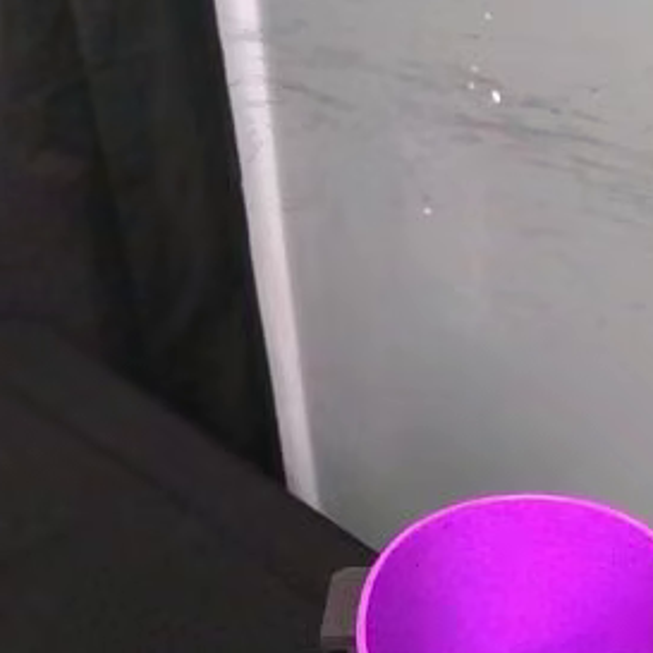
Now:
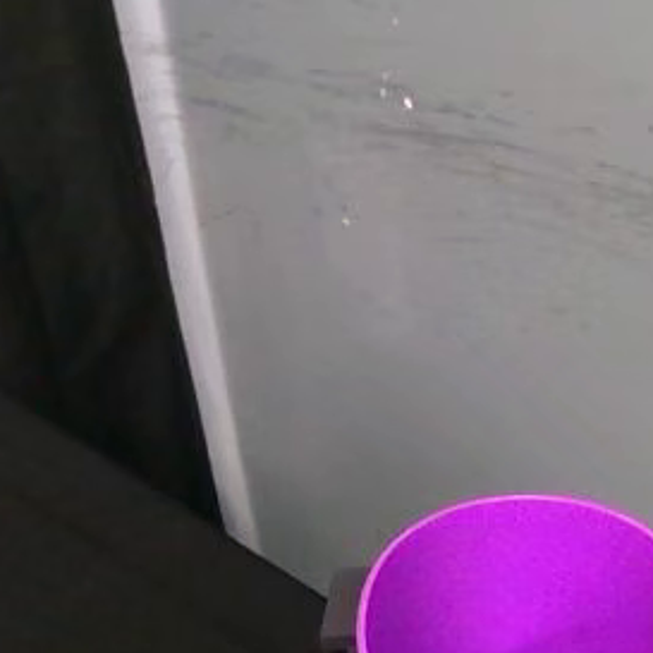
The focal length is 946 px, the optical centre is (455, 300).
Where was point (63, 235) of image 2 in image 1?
[154, 212]
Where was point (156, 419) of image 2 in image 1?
[232, 396]
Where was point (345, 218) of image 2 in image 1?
[427, 207]
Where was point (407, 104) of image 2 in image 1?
[495, 97]
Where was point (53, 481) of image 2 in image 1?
[142, 444]
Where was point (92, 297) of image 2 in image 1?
[178, 274]
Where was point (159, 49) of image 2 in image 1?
[253, 35]
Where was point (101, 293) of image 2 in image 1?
[187, 270]
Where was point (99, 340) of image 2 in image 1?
[182, 316]
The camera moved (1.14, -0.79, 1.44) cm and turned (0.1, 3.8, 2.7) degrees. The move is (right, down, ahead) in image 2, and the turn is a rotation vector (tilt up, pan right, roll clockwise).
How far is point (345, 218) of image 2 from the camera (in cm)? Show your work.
In image 1: (427, 207)
Lens distortion: small
Without the rotation = (427, 207) rotated by (-0.1, -3.8, -2.7) degrees = (360, 211)
Shift in x = 360 − 345 = 15 px
Pixels from centre = 360 − 455 = -95 px
Depth = (focal length × move right − pixels from centre × move ahead) ÷ shift = (946 × 1.14 − (-95) × 1.44) ÷ 15 = (1078.44 − (-136.8)) ÷ 15 = 1215.24 ÷ 15 = 81.0 cm
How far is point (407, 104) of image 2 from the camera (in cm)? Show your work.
In image 1: (495, 97)
Lens distortion: small
Without the rotation = (495, 97) rotated by (-0.1, -3.8, -2.7) degrees = (423, 99)
Shift in x = 423 − 407 = 16 px
Pixels from centre = 423 − 455 = -32 px
Depth = (focal length × move right − pixels from centre × move ahead) ÷ shift = (946 × 1.14 − (-32) × 1.44) ÷ 16 = (1078.44 − (-46.08)) ÷ 16 = 1124.52 ÷ 16 = 70.3 cm
